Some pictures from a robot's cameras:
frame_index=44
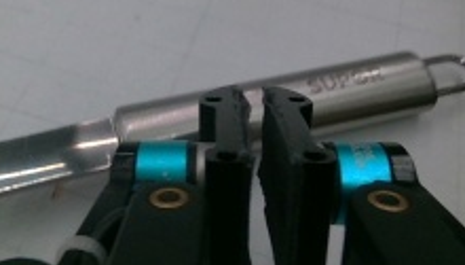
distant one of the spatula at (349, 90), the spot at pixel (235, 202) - the spatula at (349, 90)
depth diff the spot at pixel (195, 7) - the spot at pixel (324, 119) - 35 mm
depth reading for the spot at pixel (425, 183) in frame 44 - 154 mm
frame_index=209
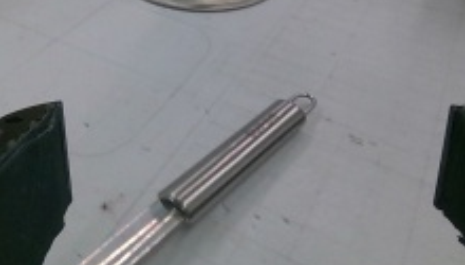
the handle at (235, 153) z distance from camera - 240 mm
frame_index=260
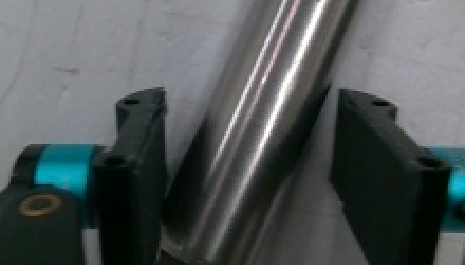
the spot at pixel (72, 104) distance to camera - 106 mm
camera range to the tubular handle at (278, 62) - 93 mm
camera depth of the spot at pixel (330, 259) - 111 mm
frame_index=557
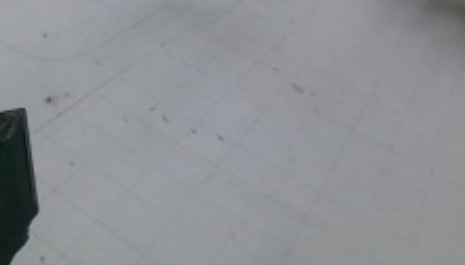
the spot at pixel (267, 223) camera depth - 207 mm
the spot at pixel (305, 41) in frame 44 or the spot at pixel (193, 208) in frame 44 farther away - the spot at pixel (305, 41) in frame 44
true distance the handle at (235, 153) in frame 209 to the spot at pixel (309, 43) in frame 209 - 137 mm
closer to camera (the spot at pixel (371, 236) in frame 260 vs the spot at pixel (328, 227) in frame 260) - the spot at pixel (371, 236) in frame 260
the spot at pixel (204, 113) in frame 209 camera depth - 278 mm
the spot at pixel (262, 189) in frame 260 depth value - 93 mm
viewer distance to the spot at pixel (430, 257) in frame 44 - 59 mm
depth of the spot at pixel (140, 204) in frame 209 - 228 mm
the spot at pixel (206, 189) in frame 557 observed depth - 212 mm
